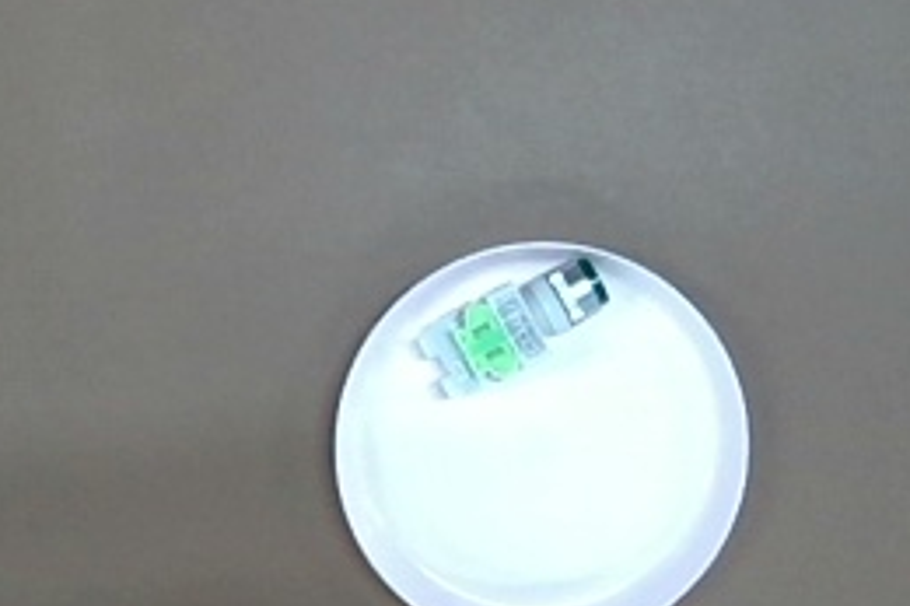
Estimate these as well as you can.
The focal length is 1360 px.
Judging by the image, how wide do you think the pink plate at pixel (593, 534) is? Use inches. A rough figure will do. Looks like 7 in.
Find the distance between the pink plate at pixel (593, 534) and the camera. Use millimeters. 620 mm or so.
